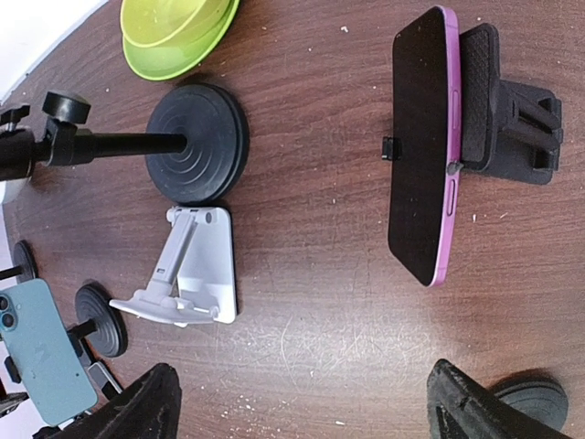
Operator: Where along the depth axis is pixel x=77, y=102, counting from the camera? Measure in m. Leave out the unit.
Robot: 0.126
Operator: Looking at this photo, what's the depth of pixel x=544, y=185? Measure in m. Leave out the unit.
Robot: 0.173
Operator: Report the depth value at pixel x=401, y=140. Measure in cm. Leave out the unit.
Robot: 17.9
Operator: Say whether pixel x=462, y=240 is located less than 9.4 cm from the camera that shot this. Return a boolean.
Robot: false
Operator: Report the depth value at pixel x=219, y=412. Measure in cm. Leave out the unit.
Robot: 32.0
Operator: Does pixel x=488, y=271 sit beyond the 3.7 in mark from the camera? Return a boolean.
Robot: true
